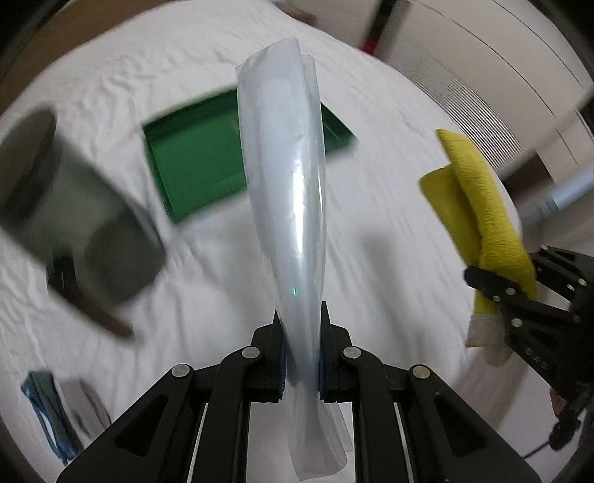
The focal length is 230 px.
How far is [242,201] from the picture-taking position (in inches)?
10.36

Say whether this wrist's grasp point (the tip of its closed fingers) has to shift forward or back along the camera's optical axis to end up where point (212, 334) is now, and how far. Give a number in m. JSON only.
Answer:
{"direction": "forward", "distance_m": 0.087}

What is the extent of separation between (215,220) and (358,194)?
187mm

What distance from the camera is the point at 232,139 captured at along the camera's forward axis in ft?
0.994

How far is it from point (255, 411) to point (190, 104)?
0.448 metres

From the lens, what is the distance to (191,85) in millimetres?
334

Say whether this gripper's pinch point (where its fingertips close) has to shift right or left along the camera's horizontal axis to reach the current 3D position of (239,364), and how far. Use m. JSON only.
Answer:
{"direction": "left", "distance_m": 0.021}

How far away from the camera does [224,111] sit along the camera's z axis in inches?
12.57

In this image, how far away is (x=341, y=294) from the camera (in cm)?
25.2

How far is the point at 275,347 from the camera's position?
0.089m

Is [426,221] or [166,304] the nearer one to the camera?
[166,304]

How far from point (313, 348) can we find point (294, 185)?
7.3 centimetres

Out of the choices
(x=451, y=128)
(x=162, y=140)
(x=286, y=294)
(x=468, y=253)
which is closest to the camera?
(x=286, y=294)

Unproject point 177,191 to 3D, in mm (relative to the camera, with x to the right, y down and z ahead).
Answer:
(-156, -77, 263)

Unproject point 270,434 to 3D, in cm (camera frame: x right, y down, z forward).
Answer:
(-3.0, 20.6, 19.3)

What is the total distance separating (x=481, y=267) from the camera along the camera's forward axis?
12.1cm

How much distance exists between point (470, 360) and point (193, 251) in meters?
0.428

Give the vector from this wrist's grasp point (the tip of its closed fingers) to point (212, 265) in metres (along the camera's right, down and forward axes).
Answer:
(-0.091, -0.018, 0.107)

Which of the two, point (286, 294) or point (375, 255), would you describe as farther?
point (375, 255)

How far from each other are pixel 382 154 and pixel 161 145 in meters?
0.351

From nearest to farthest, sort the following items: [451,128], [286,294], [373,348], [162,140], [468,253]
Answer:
[286,294]
[468,253]
[373,348]
[162,140]
[451,128]

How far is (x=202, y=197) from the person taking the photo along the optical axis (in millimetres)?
246

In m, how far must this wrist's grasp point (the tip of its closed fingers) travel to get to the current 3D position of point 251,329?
0.117

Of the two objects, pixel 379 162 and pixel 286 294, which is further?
pixel 379 162

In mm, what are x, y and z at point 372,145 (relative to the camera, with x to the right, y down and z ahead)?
(123, -169, 330)

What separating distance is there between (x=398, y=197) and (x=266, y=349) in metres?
0.295

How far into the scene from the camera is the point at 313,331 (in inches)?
3.73
